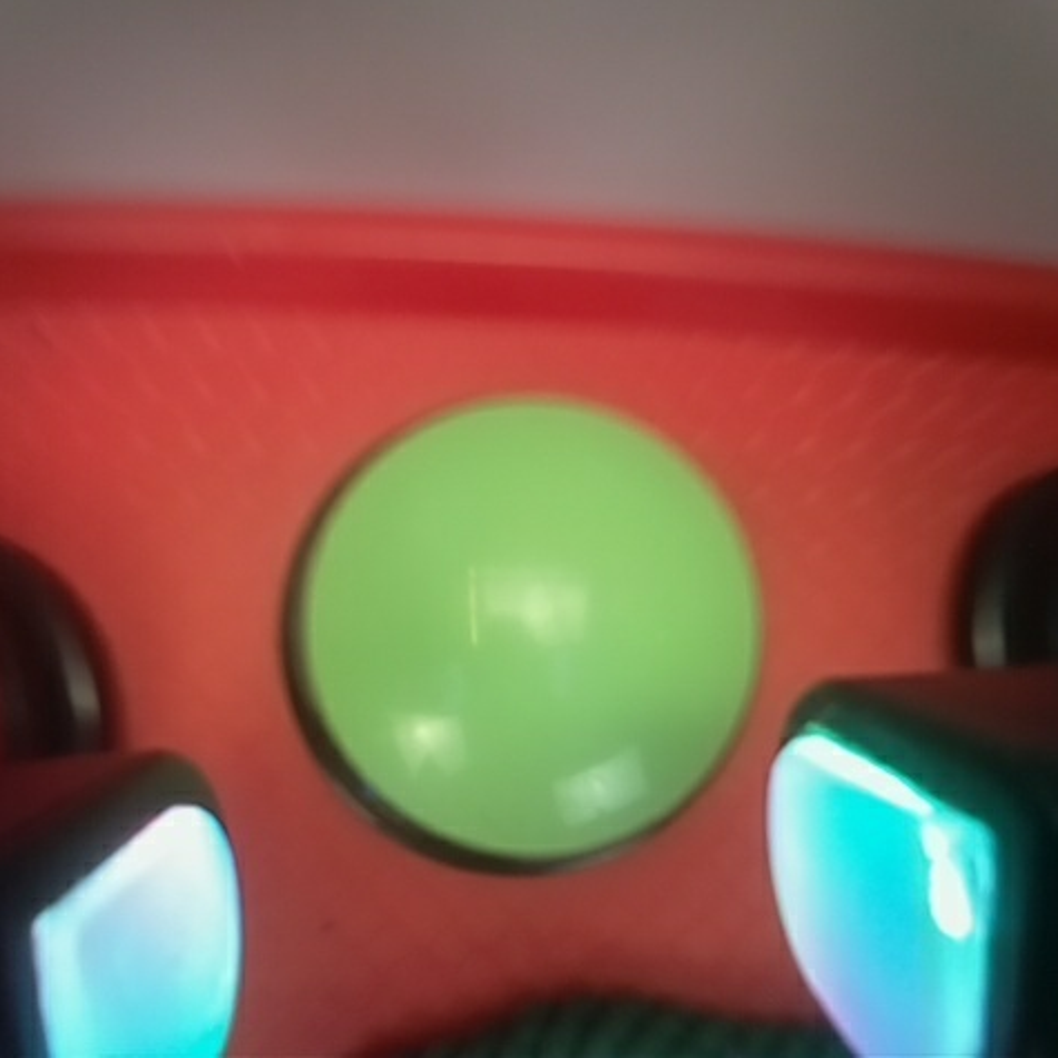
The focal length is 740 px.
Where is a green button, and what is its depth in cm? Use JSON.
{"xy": [526, 611], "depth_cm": 11.2}
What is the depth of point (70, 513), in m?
0.144
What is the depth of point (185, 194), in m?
0.146
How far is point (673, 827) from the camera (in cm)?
13.9
